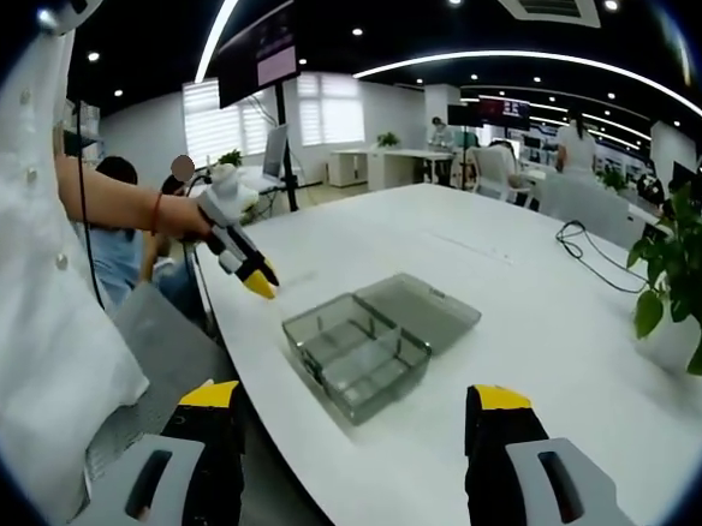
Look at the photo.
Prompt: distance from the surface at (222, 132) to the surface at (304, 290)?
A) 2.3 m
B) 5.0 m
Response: B)

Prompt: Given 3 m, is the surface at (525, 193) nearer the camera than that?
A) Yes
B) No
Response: A)

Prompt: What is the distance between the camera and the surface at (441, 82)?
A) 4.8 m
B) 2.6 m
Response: A)

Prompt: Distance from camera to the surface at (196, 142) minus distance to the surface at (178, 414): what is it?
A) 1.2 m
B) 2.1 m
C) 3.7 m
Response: C)

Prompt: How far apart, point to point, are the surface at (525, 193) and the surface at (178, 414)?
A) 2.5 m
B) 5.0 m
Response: A)

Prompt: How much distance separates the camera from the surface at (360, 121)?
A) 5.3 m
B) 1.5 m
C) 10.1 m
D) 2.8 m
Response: A)

